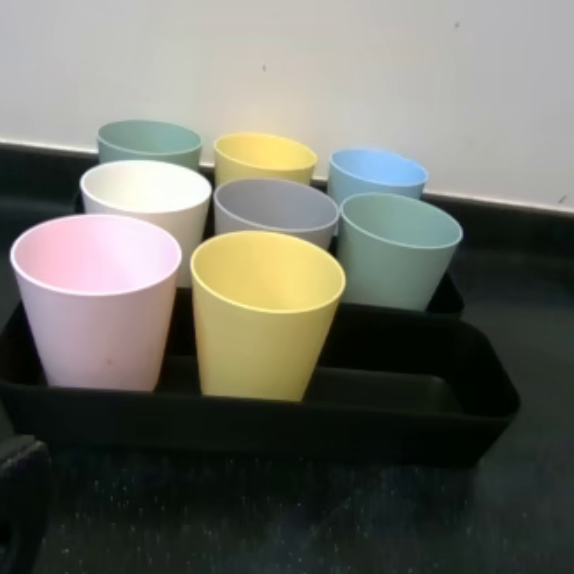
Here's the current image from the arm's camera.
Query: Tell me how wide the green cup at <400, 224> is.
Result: 6.6 centimetres
